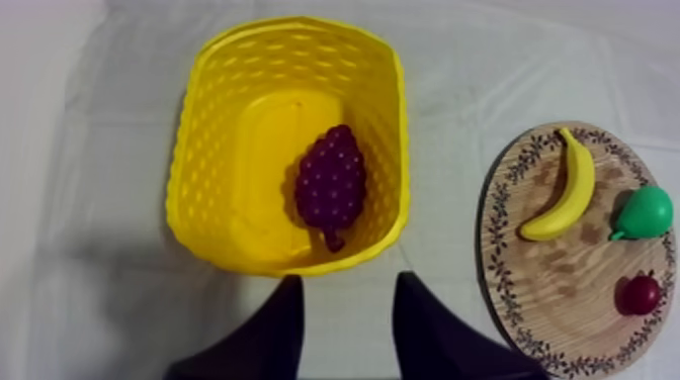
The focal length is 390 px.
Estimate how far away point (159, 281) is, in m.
0.382
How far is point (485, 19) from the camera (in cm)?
49.6
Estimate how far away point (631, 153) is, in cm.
43.4
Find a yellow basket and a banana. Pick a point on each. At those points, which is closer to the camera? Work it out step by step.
Yellow basket: pixel (295, 76), depth ≈ 42.1 cm
Banana: pixel (554, 221), depth ≈ 37.9 cm
Comparison: 37.9 < 42.1
Closer to the camera: banana
